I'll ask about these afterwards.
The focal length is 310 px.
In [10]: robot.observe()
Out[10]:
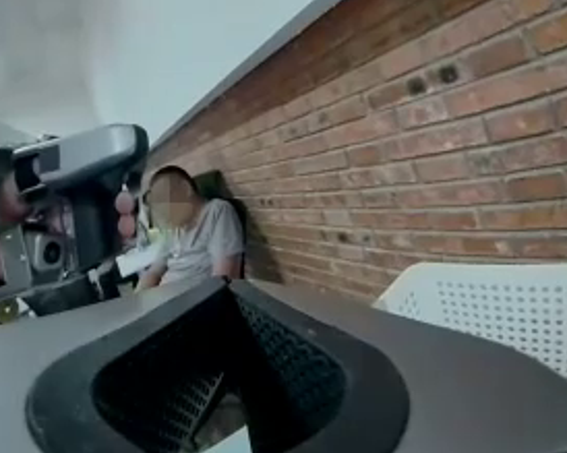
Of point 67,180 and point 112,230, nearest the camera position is point 67,180.
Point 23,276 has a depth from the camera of 19.7cm.
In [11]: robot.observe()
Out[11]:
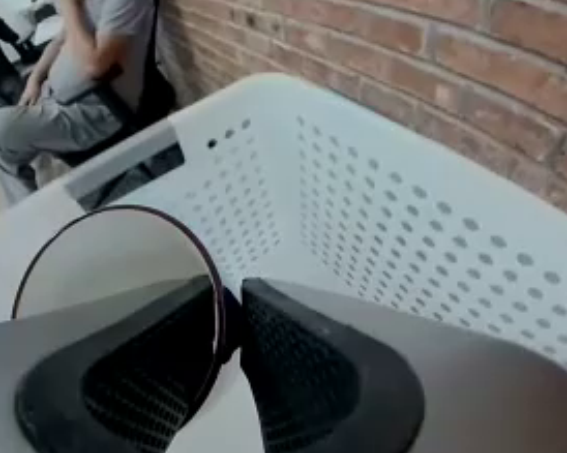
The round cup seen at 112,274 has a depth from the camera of 12.2cm.
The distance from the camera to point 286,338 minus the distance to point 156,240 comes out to -2.3cm.
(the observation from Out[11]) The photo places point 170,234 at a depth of 11.4cm.
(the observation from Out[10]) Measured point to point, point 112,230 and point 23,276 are 8.0cm apart.
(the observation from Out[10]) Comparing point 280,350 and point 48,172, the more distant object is point 48,172.
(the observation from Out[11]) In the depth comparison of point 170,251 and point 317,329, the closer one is point 317,329.
